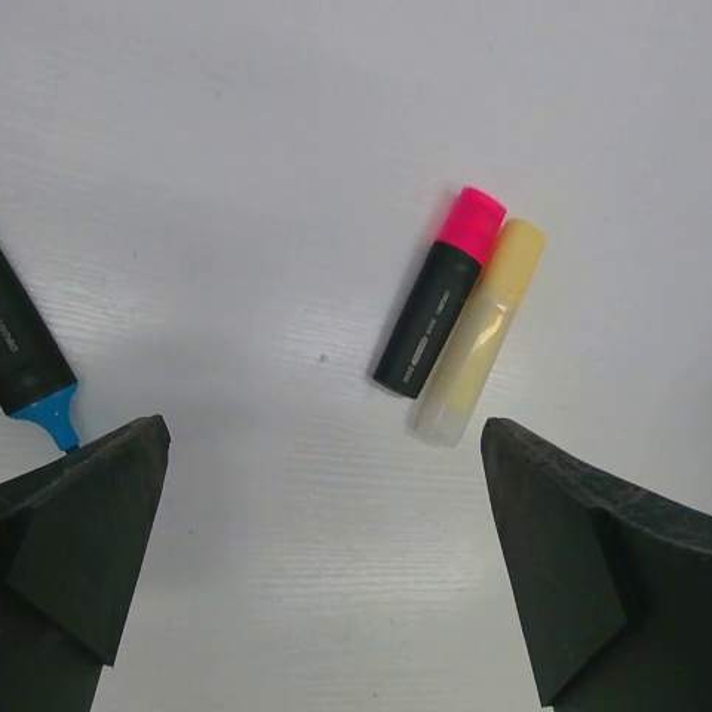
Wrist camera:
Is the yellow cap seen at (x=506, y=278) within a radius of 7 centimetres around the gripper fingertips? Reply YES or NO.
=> NO
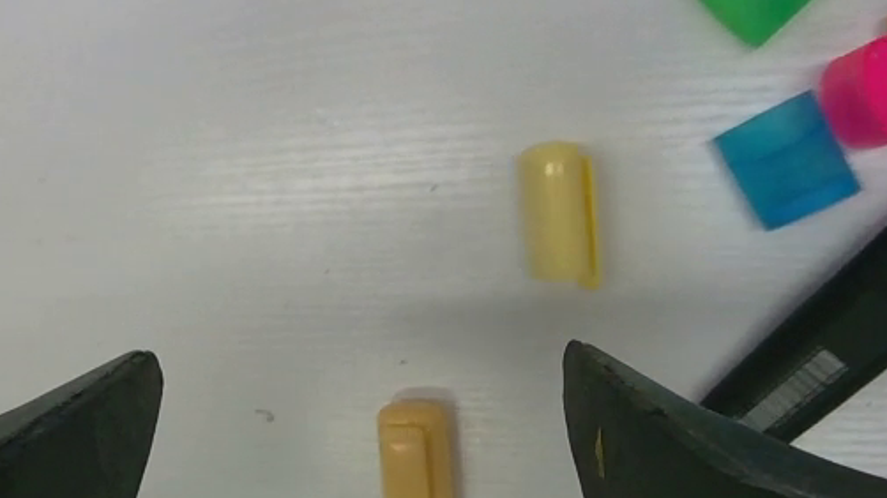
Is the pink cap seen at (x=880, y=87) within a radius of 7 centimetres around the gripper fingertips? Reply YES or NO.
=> NO
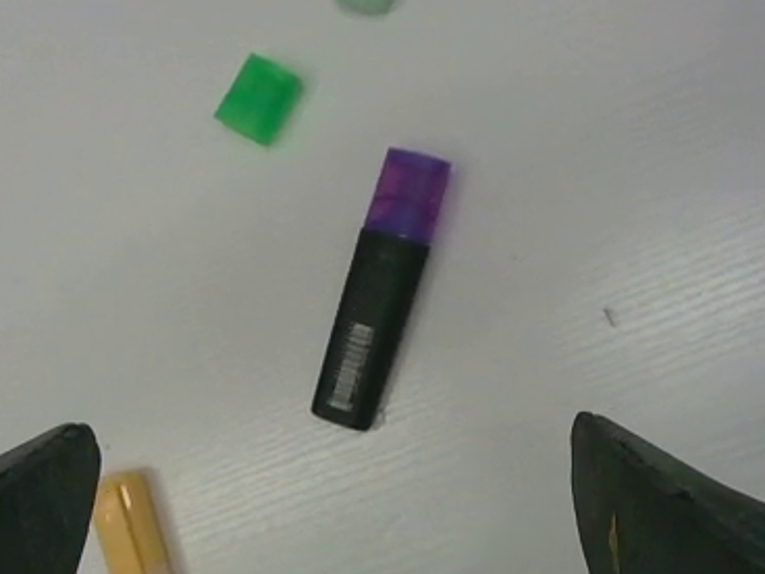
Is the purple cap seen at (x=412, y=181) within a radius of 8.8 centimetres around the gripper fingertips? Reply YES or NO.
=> NO
